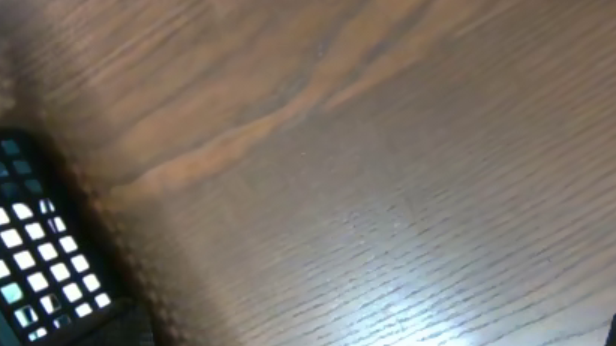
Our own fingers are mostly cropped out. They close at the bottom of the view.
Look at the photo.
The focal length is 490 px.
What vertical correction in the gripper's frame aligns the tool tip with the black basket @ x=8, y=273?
Shift 6.3 cm down.

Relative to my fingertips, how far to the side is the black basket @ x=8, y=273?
Probably 16.6 cm to the left.

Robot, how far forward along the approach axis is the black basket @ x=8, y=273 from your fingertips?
Around 10.4 cm forward.

